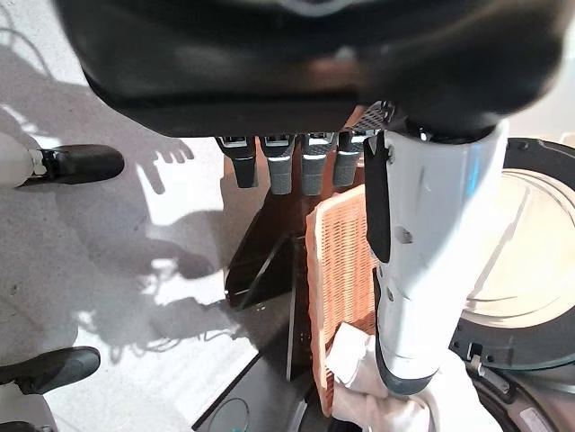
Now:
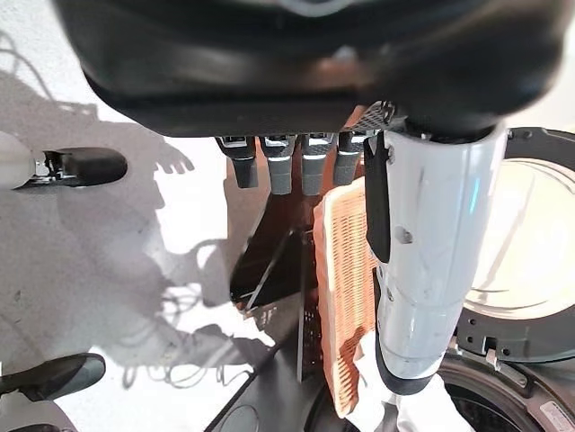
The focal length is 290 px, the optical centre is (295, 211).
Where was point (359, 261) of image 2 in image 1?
[351, 266]
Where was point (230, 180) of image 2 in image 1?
[228, 179]
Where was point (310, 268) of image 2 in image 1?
[301, 273]
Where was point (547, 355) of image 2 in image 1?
[531, 364]
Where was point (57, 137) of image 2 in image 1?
[54, 134]
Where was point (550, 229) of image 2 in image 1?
[539, 241]
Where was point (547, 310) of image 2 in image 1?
[533, 320]
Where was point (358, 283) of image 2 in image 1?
[348, 287]
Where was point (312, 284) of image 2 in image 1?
[303, 288]
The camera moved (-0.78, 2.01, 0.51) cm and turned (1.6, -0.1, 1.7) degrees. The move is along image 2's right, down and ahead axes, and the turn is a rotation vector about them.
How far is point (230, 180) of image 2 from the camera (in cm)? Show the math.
Same point in image 1: (228, 179)
Lens distortion: small
With the camera's turn undone = (228, 179) rotated by (-1.6, 0.1, -1.7) degrees = (228, 189)
Disparity in y = 189 - 180 = 9 px, too small to triangulate
Depth: about 69.4 cm
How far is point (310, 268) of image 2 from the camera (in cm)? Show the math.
Same point in image 1: (301, 273)
Lens distortion: small
With the camera's turn undone = (301, 273) rotated by (-1.6, 0.1, -1.7) degrees = (304, 281)
Disparity in y = 281 - 268 = 13 px
Pixels from centre = 281 - 211 = 70 px
Depth = (focal length * move down - pixels from centre * move ahead) / disparity = (290 * 2.01 - 70 * 0.51) / 13 = (582.9 - 35.7) / 13 = 547.2 / 13 = 42.1 cm
